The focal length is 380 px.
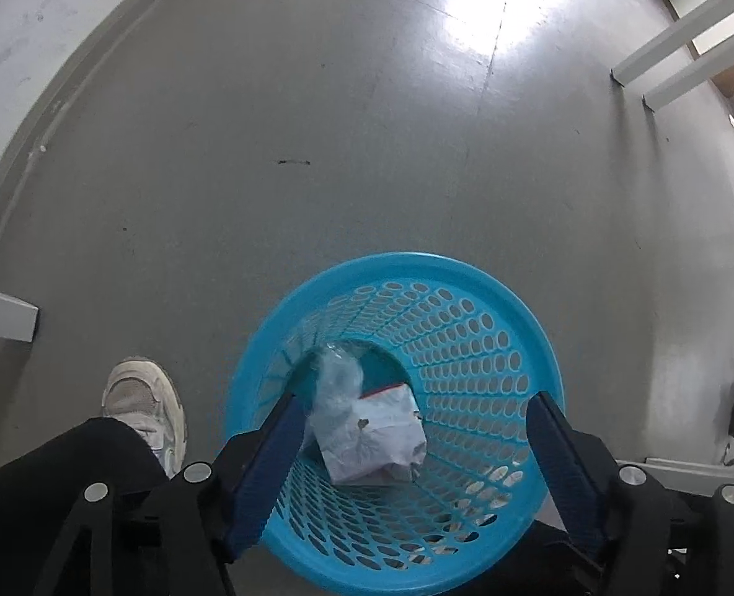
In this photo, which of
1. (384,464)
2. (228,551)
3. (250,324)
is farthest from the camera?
(250,324)

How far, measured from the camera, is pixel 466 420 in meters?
0.39

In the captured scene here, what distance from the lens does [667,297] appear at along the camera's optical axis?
2.304ft

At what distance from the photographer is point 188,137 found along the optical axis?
1.634 feet

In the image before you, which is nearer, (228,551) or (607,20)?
(228,551)

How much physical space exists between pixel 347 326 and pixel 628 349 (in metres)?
0.59

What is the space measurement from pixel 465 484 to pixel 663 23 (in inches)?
97.28

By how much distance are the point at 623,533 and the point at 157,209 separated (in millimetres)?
573

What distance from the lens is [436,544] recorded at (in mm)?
284

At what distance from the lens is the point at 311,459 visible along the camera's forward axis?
1.460 feet

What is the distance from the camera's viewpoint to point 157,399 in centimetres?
38.3

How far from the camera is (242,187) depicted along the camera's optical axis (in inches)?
20.00

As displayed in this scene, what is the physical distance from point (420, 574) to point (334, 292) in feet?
0.77

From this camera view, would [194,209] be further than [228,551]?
Yes

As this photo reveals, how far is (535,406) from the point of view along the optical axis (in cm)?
10.3

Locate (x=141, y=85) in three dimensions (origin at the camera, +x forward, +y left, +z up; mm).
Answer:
(487, 395, 355)

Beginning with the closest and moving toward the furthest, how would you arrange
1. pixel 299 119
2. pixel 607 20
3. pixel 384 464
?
1. pixel 384 464
2. pixel 299 119
3. pixel 607 20

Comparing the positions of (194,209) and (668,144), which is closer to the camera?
(194,209)

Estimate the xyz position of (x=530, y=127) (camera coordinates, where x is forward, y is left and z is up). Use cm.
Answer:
(66.9, -32.3, 35.1)

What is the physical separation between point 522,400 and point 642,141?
0.95m

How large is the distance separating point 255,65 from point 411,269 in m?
0.51

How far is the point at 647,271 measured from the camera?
0.69 meters

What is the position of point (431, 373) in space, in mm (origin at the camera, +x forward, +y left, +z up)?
(462, -80, -94)
